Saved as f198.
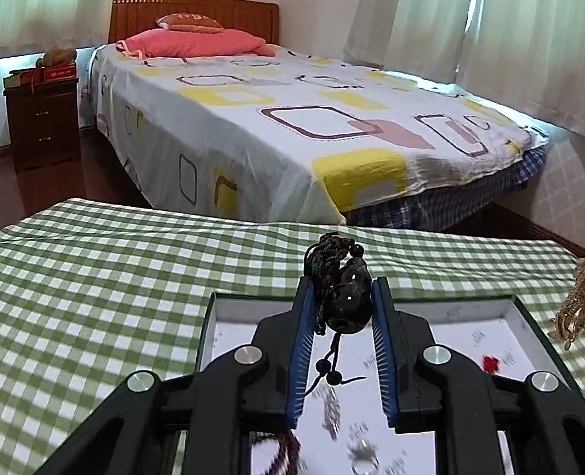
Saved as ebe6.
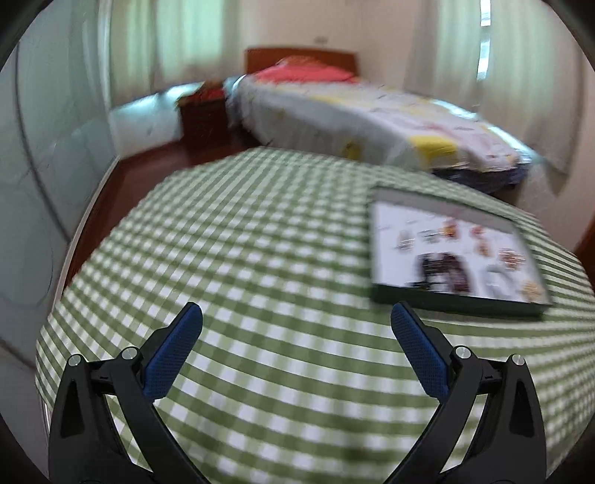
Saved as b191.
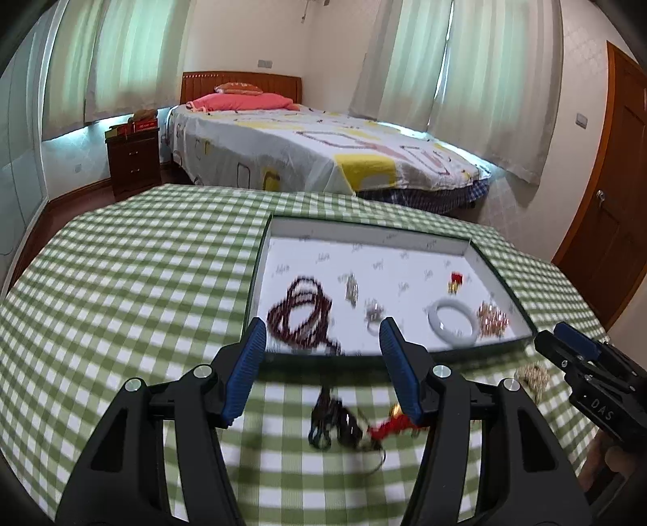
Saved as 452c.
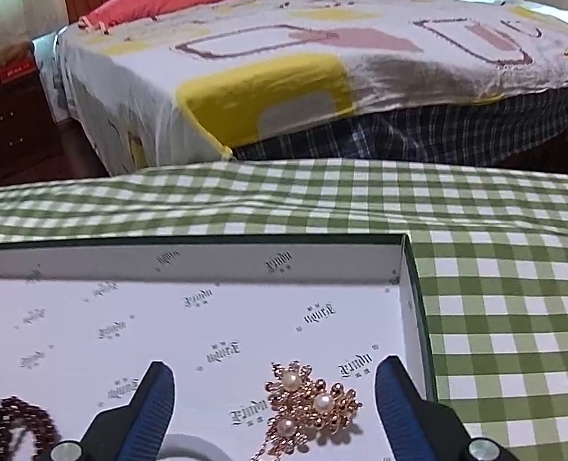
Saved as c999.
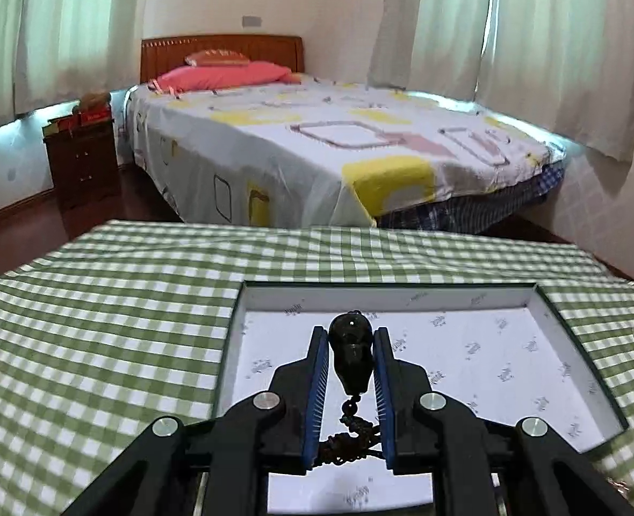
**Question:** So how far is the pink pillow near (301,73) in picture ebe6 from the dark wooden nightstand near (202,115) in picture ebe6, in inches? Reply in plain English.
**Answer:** ~37.2 inches

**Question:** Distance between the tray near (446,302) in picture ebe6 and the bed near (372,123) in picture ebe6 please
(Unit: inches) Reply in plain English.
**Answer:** It comes to 21.6 inches.

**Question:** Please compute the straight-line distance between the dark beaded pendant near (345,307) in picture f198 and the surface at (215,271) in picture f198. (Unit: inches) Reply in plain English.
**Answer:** That's roughly 12.0 inches.

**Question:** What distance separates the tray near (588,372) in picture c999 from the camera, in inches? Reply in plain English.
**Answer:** Close to 8.8 inches.

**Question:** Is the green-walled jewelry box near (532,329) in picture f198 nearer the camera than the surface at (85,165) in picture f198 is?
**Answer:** Yes.

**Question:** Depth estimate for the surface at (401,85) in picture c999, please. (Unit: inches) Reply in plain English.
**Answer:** 70.8 inches.

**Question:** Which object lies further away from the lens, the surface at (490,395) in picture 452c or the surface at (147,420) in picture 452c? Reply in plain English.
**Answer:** I'd go with the surface at (490,395) in picture 452c.

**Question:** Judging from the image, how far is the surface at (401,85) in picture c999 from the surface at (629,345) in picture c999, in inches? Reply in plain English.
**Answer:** Estimated: 76.1 inches.

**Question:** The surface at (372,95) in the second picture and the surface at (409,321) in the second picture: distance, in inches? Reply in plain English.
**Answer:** They're about 55.9 inches apart.

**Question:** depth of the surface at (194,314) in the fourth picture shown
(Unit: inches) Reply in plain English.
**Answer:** Depth: 9.7 inches.

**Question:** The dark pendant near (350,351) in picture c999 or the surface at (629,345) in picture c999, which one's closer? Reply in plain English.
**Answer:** Should be the dark pendant near (350,351) in picture c999.

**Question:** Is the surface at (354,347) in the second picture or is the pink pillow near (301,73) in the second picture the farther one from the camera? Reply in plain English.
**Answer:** The pink pillow near (301,73) in the second picture is further away.

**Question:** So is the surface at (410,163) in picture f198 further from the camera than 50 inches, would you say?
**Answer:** No.

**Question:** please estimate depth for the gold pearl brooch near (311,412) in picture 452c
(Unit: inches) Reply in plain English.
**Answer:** About 6.8 inches from the camera.

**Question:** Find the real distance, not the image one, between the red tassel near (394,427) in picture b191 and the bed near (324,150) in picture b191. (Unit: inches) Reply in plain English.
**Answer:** Estimated: 22.1 inches.

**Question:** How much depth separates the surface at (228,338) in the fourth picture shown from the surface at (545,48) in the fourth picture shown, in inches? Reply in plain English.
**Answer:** Around 23.4 inches, I think.

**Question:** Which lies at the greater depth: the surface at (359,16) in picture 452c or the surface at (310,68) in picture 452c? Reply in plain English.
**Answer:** the surface at (359,16) in picture 452c

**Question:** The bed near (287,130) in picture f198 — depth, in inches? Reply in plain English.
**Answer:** Depth: 25.4 inches.

